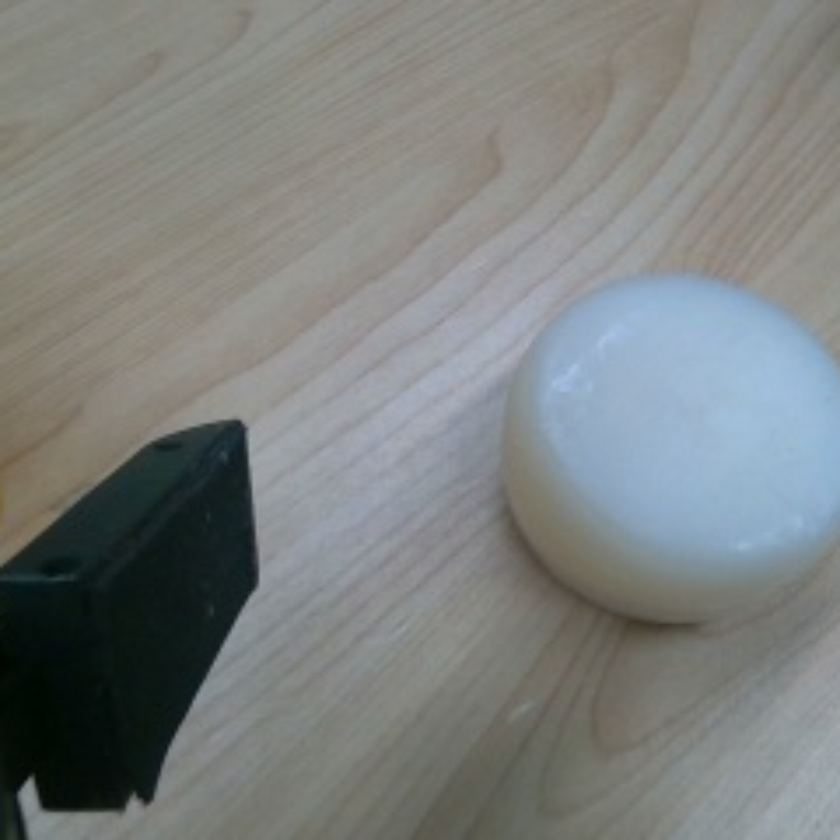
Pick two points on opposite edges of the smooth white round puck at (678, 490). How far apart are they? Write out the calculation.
True span ≈ 6.6 cm
Edge pixels: (670, 622), (693, 277)
Span in the image = √((693 - 670)² + (622 - 277)²) = 346 px
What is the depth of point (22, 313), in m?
0.182
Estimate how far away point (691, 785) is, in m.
0.138
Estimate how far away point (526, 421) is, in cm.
13.7
